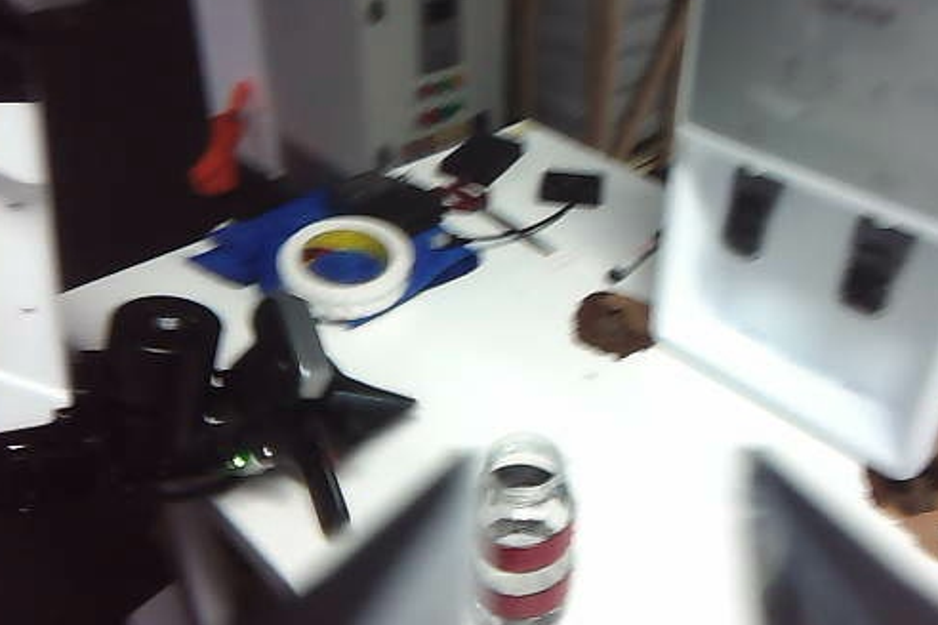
the tape roll @ (374, 239) how wide
approx. 11.4 cm
camera to the tape roll @ (374, 239) distance pls
approx. 82.6 cm
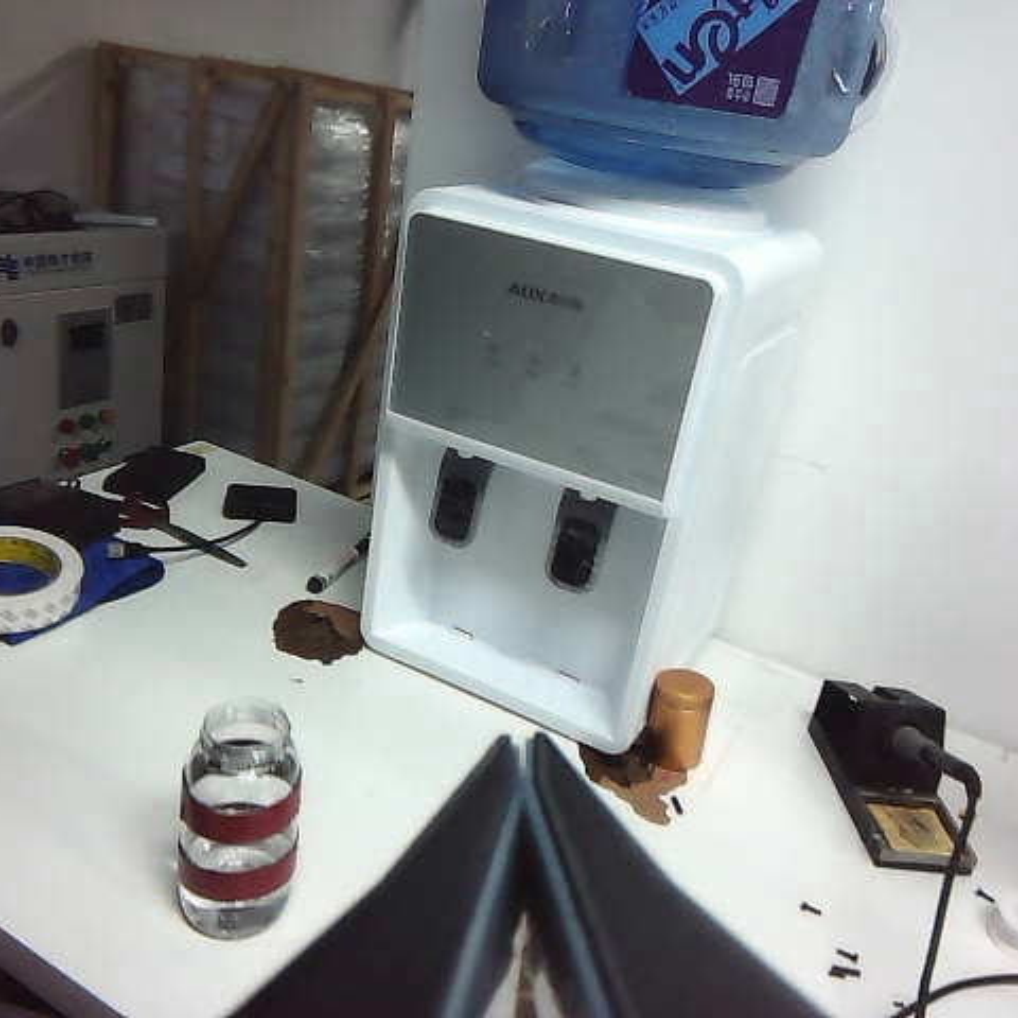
the short brown cylinder @ (683, 694) how wide
approx. 4.3 cm
camera to the short brown cylinder @ (683, 694) distance pls
approx. 72.8 cm
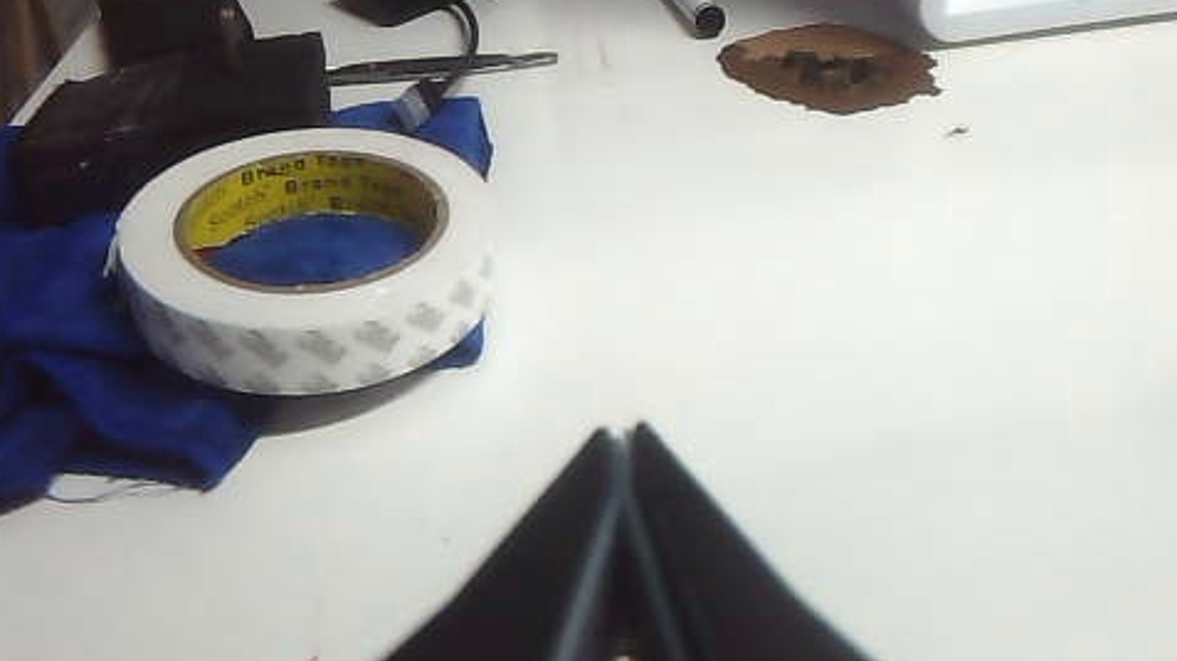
camera to the marker @ (704, 16) distance pls
approx. 54.5 cm
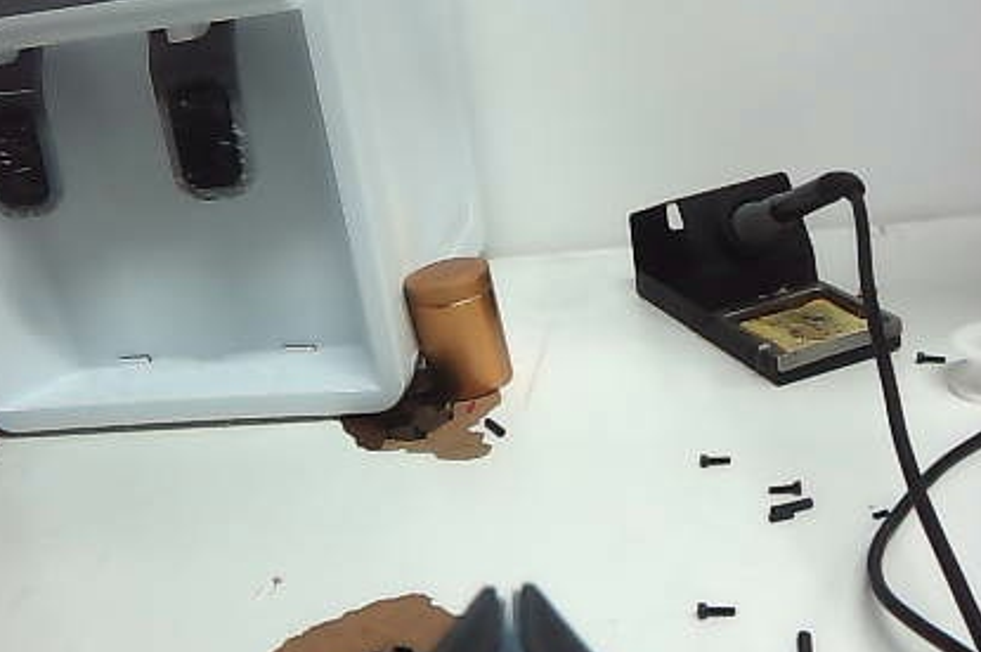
camera to the short brown cylinder @ (452, 294) distance pls
approx. 55.2 cm
